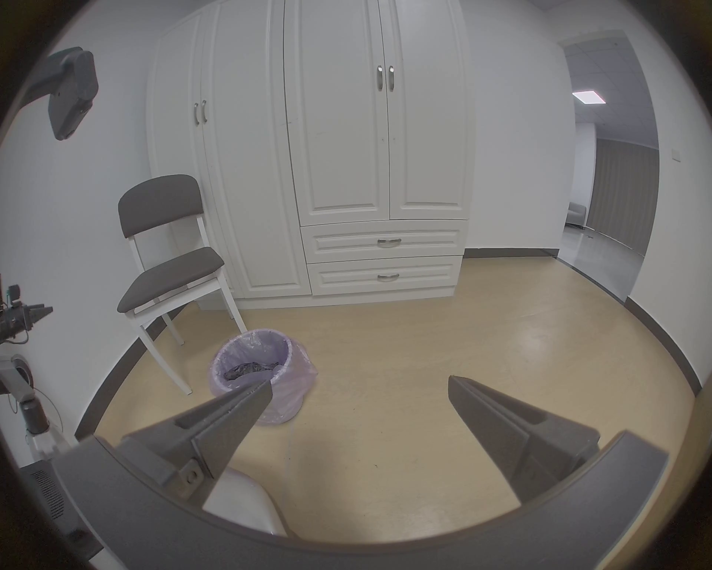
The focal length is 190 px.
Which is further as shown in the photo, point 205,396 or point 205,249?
point 205,249

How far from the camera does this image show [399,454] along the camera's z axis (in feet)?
1.366

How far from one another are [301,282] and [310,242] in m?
0.217

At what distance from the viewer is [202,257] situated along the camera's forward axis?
594mm

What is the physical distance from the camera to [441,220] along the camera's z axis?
0.819 meters

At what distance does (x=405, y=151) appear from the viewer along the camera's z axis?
0.671 m

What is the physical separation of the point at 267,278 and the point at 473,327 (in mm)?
1051

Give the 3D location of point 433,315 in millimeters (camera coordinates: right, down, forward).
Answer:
(390, 151, 924)

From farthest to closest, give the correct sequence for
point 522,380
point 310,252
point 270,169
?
point 310,252 > point 270,169 > point 522,380

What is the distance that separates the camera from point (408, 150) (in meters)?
0.670

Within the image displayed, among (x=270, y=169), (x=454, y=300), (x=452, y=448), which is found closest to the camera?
(x=452, y=448)

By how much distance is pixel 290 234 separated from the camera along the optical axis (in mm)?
835

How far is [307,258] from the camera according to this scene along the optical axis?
35.27 inches

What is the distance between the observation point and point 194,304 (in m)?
1.117

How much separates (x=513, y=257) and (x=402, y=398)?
1.771 m

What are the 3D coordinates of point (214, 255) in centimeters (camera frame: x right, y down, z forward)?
(-51.6, -10.8, 60.2)

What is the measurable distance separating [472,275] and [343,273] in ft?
3.104

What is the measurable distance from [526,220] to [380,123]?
160.7 cm

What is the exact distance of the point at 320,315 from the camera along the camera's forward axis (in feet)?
3.225

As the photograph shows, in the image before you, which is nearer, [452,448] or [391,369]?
[452,448]

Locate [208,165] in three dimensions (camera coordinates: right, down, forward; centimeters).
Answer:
(-65.7, -53.4, 63.9)

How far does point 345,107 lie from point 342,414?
109.2 cm

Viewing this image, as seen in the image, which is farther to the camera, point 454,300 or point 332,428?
point 454,300
